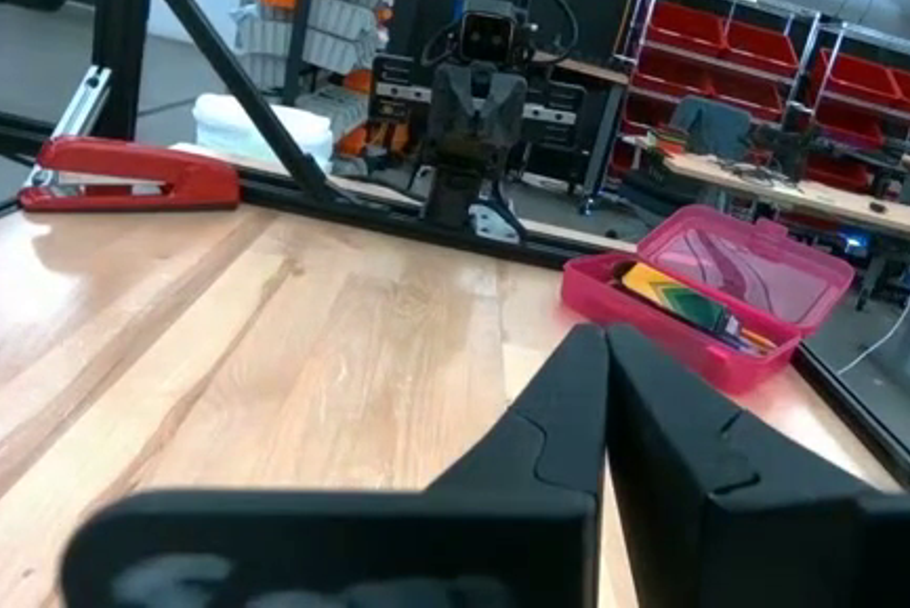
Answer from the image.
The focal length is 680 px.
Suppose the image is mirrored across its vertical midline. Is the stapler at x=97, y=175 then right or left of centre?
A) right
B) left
A)
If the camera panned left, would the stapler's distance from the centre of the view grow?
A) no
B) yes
A)
